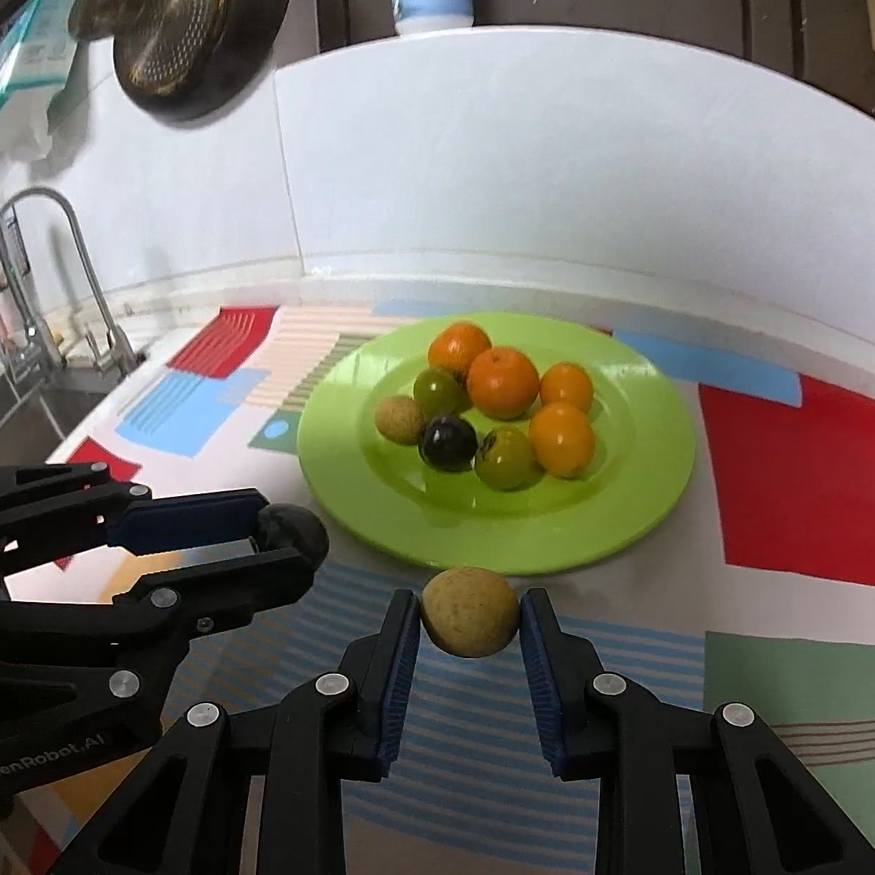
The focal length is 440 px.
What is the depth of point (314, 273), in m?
0.346
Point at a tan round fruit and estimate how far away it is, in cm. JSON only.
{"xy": [468, 605], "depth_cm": 10.6}
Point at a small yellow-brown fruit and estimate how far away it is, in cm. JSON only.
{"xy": [397, 414], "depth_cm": 22.3}
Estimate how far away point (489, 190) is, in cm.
26.5
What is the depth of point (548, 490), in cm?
20.9
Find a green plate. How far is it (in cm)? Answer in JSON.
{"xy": [409, 510], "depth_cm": 19.5}
